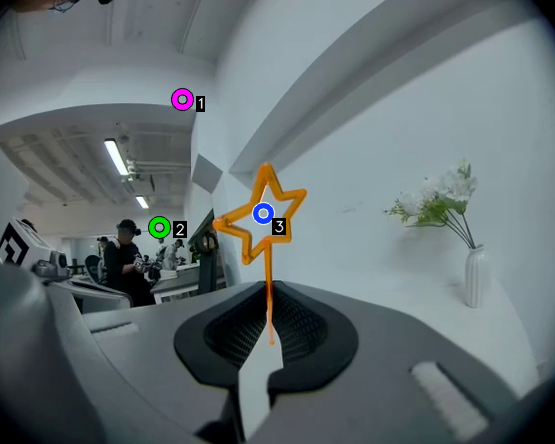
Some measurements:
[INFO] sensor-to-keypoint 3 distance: 35 inches
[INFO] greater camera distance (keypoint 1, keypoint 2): keypoint 2
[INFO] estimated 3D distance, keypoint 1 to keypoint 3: 47 inches
